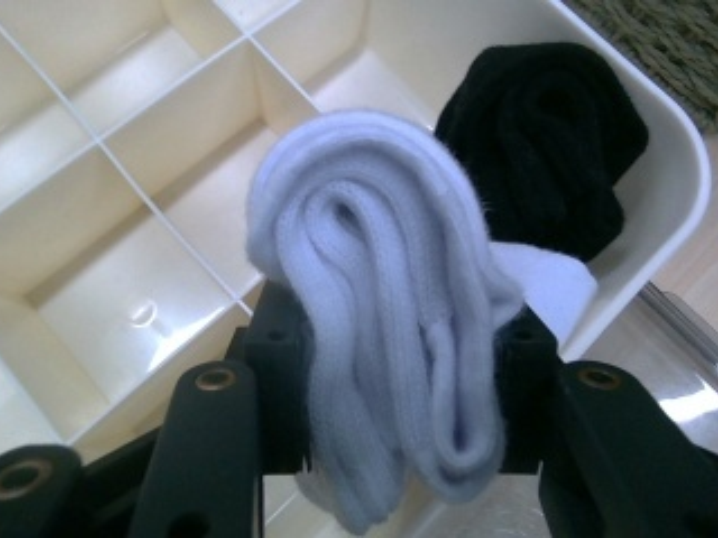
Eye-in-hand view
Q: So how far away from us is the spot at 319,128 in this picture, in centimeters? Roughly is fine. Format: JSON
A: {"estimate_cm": 8}
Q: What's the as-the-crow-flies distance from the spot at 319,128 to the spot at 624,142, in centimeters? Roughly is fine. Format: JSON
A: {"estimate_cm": 10}
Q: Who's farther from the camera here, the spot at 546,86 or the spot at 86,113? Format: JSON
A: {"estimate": "spot at 86,113"}
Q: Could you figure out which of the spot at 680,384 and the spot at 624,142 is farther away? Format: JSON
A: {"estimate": "spot at 680,384"}
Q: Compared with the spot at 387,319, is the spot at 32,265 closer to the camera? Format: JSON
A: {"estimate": false}
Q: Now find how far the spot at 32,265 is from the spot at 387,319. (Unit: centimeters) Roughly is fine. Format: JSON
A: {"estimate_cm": 14}
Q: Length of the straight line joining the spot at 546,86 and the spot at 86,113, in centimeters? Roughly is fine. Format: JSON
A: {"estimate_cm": 17}
